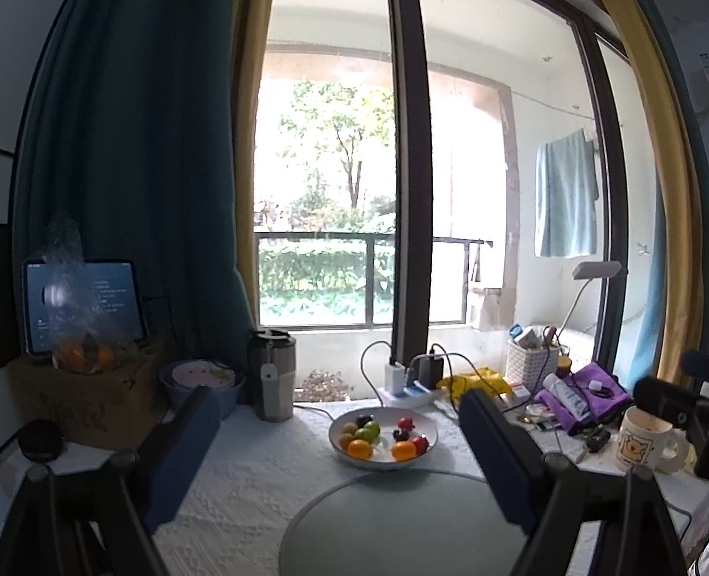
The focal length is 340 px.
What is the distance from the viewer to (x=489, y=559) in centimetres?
25.2

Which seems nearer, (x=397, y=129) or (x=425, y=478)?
(x=425, y=478)

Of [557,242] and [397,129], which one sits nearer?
[397,129]

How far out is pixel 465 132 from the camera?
208.7 cm

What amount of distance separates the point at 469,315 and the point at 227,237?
2.196 m

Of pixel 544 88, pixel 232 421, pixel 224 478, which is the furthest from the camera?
pixel 544 88

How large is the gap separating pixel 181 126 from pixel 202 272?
278 mm

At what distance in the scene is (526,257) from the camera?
2280 mm

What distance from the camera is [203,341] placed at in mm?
619

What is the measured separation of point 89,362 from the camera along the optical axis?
370 mm

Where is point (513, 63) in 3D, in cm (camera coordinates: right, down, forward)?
(112.8, -157.5, 175.5)

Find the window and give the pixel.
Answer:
[329,195]

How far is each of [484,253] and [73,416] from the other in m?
2.412

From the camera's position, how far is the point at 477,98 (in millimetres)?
2019

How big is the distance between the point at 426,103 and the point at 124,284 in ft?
2.536

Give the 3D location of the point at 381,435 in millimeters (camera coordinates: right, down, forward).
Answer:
(48, 254, 540)

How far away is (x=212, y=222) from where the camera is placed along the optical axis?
0.516 metres

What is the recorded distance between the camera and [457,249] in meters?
2.386
